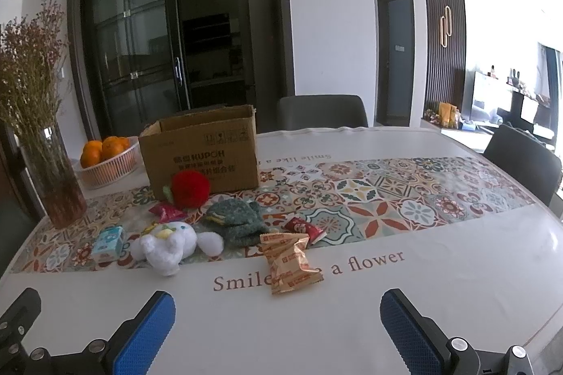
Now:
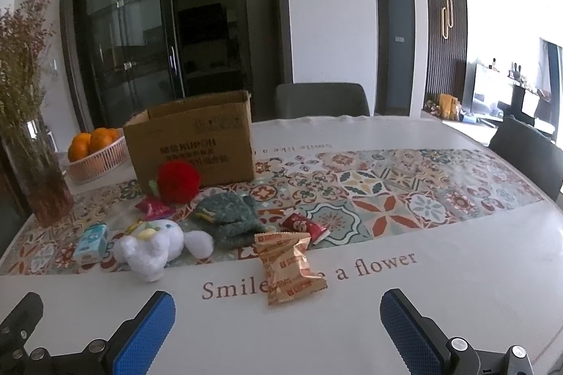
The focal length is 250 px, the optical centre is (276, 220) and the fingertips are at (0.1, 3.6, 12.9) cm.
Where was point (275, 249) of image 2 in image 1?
[278, 247]
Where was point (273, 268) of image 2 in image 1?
[276, 263]
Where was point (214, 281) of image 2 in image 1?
[224, 275]
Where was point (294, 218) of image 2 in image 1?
[294, 221]
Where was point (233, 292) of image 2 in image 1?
[240, 284]
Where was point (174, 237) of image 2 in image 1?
[189, 237]
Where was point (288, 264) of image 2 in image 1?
[289, 260]
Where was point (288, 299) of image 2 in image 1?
[289, 289]
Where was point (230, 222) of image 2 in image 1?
[239, 224]
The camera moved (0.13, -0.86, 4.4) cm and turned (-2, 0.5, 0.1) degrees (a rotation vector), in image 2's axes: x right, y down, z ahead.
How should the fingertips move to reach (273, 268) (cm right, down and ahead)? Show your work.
In image 1: (276, 263)
Lens distortion: small
With the camera's turn undone = (276, 263) rotated by (2, -0.5, -0.1) degrees = (274, 254)
Parallax in y = 254 − 268 = -14 px
Pixels from centre = 254 − 220 = 34 px
Depth = (focal length × move down − pixels from centre × move ahead) / parallax = (250 × (-0.86) − 34 × 4.4) / (-14) = (-215 − 149.6) / (-14) = -364.6 / (-14) = 26.0 cm
Right of the camera = (x − centre x) × depth / focal length = (273 − 276) × 26.0 / 250 = -0.3 cm
Down from the camera = (y − centre y) × depth / focal length = (268 − 220) × 26.0 / 250 = 5.0 cm
Offset = (right, down, depth) − fingertips = (-0.3, 5.0, 26.0) − (0.1, 3.6, 12.9) = (-0.4, 1.4, 13.1) cm
Between the fingers? no
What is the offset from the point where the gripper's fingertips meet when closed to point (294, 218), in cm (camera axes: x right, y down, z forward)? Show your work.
In image 1: (294, 221)
Lens distortion: small
With the camera's turn undone = (294, 221) rotated by (2, -0.5, -0.1) degrees = (292, 212)
Parallax in y = 212 − 218 = -6 px, too small to triangulate
Estimated depth ≈ 34.7 cm
Right of the camera = (x − centre x) × depth / focal length = (294 − 276) × 34.7 / 250 = 2.5 cm
Down from the camera = (y − centre y) × depth / focal length = (218 − 220) × 34.7 / 250 = -0.3 cm
Offset = (right, down, depth) − fingertips = (2.5, -0.3, 34.7) − (0.1, 3.6, 12.9) = (2.4, -3.9, 21.8) cm
Between the fingers? no
